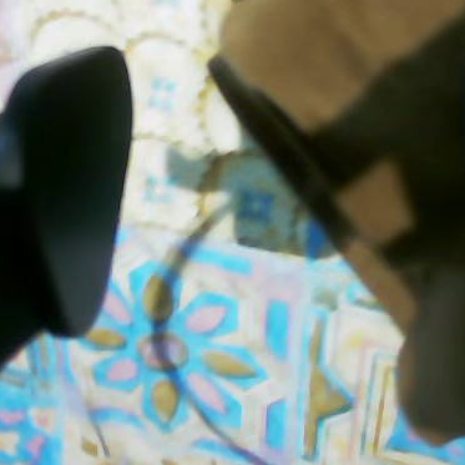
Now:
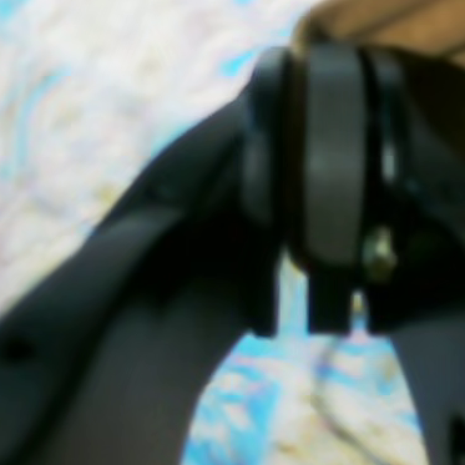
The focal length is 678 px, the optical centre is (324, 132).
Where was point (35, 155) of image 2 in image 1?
out of view
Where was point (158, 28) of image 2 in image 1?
out of view
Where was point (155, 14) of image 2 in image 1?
out of view
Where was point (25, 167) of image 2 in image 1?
out of view
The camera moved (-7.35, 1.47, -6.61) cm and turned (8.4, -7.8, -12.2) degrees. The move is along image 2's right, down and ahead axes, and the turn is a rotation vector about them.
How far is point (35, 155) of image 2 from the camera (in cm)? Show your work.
Match in image 1: out of view, so can't triangulate
Depth ≈ 36.6 cm
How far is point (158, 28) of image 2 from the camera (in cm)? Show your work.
Match in image 1: out of view, so can't triangulate
Depth ≈ 31.4 cm
